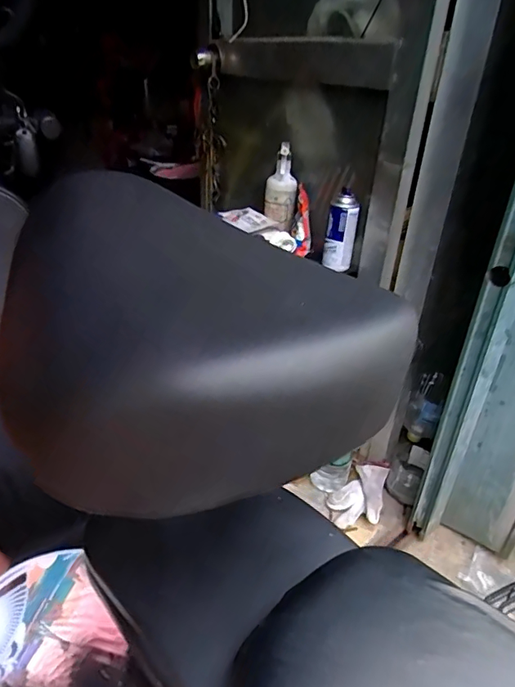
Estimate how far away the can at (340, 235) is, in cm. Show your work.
Edges: (348, 188), (334, 271)
True size ≈ 16.9 cm
Apparent size = √((348 − 334)² + (271 − 188)²) = 84 px
Focal length ≈ 480 px
Depth = focal length × true size / apparent size = 480 × 16.9 / 84 = 96.6 cm
